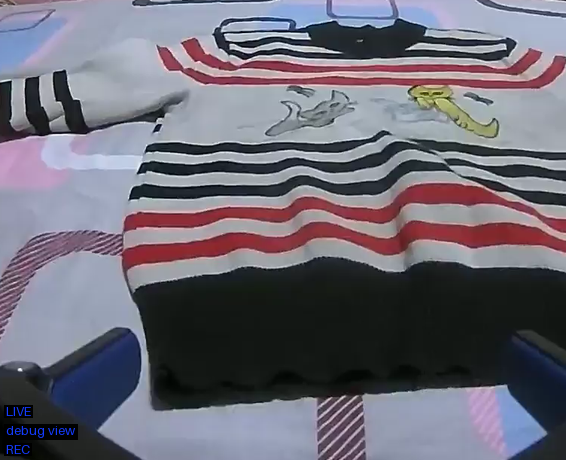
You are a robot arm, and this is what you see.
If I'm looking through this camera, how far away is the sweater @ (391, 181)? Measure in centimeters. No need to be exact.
44 centimeters
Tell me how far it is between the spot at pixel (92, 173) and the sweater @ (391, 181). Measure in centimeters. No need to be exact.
26 centimeters
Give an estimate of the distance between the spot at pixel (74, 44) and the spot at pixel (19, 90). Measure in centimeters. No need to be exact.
16 centimeters
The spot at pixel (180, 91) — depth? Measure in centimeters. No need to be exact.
56 centimeters
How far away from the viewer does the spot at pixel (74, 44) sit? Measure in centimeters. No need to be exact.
73 centimeters
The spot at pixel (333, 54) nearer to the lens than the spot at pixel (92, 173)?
no
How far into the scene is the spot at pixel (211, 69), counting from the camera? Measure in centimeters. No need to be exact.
63 centimeters
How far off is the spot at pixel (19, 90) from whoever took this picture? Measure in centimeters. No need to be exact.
60 centimeters
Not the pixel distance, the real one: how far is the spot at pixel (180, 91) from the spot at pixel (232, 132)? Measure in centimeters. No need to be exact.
8 centimeters
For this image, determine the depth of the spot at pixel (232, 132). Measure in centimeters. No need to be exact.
53 centimeters
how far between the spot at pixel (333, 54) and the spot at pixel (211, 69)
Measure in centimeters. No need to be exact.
15 centimeters
